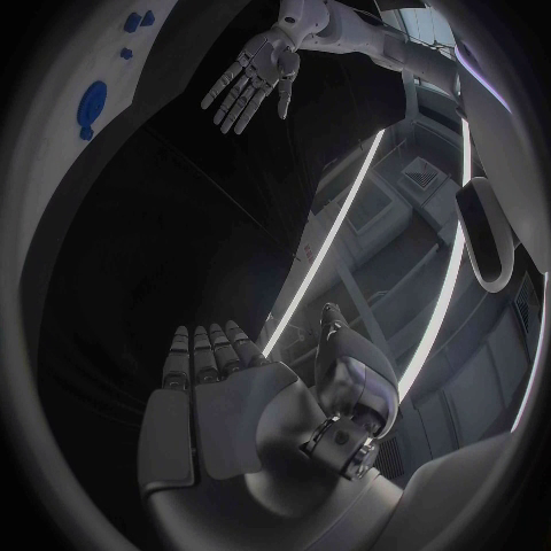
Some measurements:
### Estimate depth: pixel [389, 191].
~1907 mm

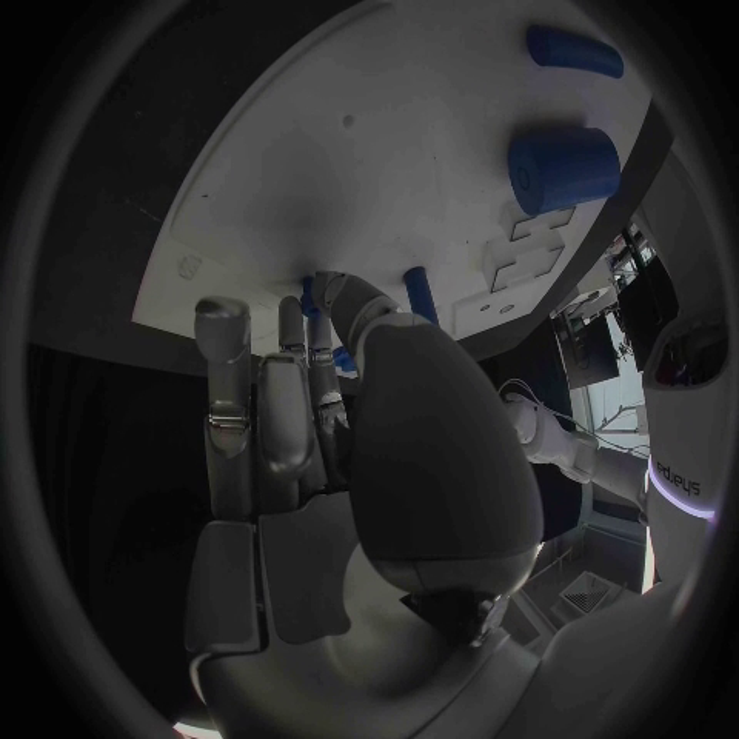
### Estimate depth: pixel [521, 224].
~101 mm

